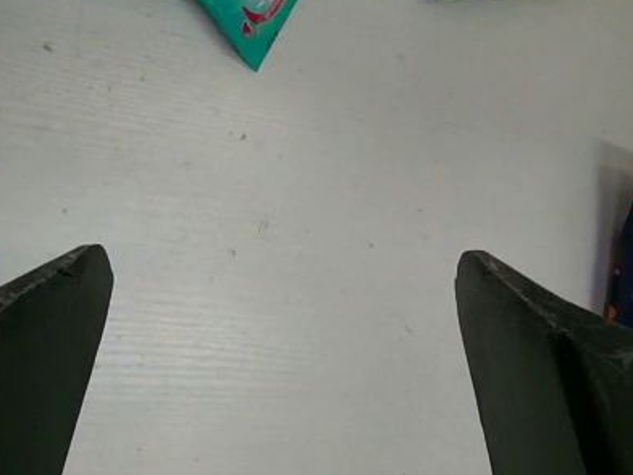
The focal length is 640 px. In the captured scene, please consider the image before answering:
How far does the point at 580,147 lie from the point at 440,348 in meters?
0.170

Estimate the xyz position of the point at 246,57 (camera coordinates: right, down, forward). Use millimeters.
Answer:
(-33, -84, 290)

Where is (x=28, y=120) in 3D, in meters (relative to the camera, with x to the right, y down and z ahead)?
(-0.118, -0.048, 0.252)

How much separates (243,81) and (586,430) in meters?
0.246

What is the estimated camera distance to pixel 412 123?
353 mm

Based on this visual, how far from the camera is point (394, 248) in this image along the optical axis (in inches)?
14.08

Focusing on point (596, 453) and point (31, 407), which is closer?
point (596, 453)

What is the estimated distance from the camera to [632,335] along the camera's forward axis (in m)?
0.095

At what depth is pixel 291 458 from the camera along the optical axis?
13.37 inches

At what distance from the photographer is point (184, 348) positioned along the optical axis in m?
0.301

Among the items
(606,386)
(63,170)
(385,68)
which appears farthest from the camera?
(385,68)

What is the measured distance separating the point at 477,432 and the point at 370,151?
0.195 meters

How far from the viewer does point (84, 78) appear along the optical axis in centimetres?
26.1

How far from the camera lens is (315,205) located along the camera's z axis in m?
0.327

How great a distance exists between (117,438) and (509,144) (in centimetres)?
27.7

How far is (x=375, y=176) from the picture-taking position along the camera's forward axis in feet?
1.132

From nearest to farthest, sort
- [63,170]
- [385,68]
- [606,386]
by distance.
1. [606,386]
2. [63,170]
3. [385,68]

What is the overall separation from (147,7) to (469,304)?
20.3 cm

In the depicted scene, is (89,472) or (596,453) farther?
(89,472)

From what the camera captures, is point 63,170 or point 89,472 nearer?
point 63,170

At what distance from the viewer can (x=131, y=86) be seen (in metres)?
0.272

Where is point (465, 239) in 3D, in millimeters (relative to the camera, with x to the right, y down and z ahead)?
(90, 1, 384)

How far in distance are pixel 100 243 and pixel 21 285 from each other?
165 mm
